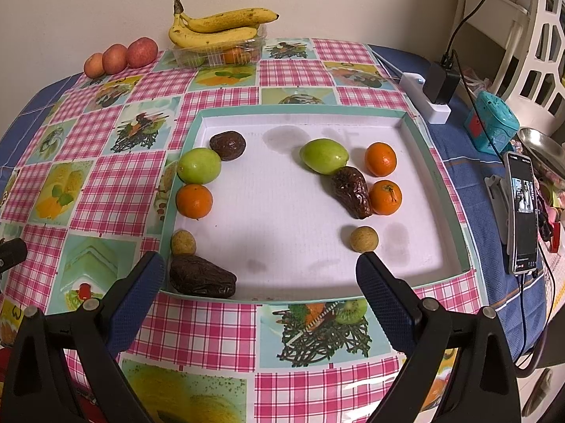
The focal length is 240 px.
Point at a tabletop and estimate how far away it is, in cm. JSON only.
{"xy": [197, 321], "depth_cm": 18.4}
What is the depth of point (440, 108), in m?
0.301
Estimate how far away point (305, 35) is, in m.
0.499
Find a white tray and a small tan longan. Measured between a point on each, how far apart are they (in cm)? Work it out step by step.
White tray: at (421, 148), depth ≈ 25.9 cm
Small tan longan: at (183, 242), depth ≈ 20.6 cm
Offset across the image ≈ 29.6 cm
Depth offset = 25.9 − 20.6 = 5.3 cm
Distance = √(offset across the image² + depth offset²) = √(29.6² + 5.3²) = 30.1 cm
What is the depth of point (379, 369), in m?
0.142
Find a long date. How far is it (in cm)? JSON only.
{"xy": [352, 191], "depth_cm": 22.1}
